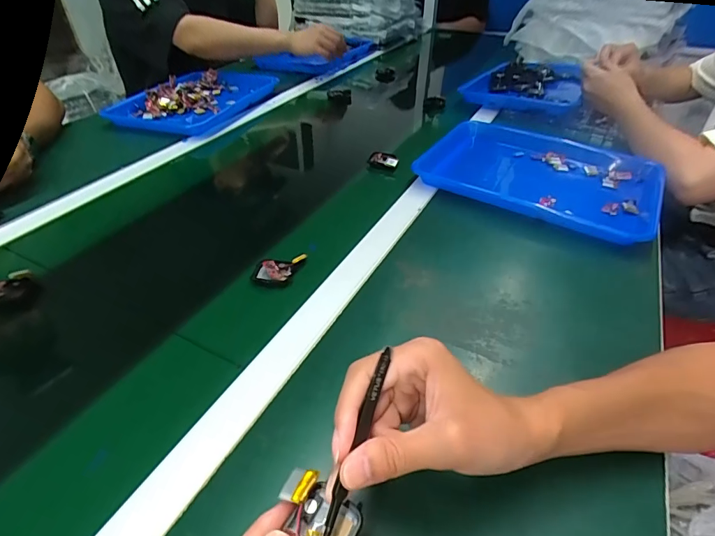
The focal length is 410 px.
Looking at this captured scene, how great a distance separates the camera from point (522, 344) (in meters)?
0.405

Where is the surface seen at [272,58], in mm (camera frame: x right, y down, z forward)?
(-219, -539, 1065)

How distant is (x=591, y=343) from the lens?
0.413 m

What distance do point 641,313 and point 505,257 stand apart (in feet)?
0.503

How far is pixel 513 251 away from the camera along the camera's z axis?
527mm

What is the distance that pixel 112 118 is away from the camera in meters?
0.811

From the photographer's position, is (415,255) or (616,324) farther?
(415,255)

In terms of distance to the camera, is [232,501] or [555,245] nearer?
[232,501]

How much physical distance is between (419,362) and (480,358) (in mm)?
160

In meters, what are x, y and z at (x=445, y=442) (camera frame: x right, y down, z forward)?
(0.048, 0.095, 0.224)

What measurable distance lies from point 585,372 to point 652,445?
0.313 feet

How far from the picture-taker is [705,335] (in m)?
0.881

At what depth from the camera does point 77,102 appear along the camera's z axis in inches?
74.14

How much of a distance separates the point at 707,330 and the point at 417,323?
819 millimetres

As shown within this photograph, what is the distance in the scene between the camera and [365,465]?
8.74 inches

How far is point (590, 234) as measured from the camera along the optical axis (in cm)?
53.4

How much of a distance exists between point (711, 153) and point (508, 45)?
725 millimetres

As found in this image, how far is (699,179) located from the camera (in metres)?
0.599

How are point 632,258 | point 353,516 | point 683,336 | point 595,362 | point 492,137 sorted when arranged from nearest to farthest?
point 353,516, point 595,362, point 632,258, point 492,137, point 683,336

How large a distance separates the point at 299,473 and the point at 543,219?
46.4cm

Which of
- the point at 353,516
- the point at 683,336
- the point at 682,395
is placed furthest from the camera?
the point at 683,336

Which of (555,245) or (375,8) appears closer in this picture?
(555,245)

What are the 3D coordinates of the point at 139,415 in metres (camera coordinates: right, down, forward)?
(-0.190, 0.129, 0.360)
